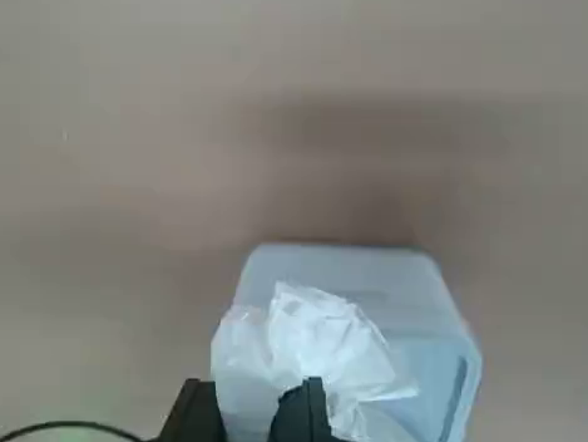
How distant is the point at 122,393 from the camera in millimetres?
443

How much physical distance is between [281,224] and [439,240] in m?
0.118

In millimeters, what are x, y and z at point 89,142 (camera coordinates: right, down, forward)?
(-145, -55, 343)

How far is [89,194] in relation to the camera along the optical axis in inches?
14.17

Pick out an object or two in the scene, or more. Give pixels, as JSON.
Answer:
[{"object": "used tissue", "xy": [306, 339]}]

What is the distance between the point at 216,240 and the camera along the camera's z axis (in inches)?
14.62

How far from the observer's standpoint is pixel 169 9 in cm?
30.6

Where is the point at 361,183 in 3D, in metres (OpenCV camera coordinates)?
(0.048, -0.026, 0.347)

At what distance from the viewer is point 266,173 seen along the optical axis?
347 mm

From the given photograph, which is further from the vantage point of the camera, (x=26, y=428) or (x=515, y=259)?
(x=26, y=428)

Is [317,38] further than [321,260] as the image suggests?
No

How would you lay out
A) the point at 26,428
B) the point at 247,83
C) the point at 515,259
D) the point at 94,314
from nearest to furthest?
the point at 247,83
the point at 515,259
the point at 94,314
the point at 26,428

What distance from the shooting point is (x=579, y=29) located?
0.301 m

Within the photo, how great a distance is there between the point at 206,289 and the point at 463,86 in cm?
24.0

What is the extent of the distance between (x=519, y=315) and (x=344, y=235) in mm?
160

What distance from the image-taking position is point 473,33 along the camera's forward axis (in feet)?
0.999

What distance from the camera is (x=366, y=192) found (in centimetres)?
35.0

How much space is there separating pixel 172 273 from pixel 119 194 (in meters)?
0.074
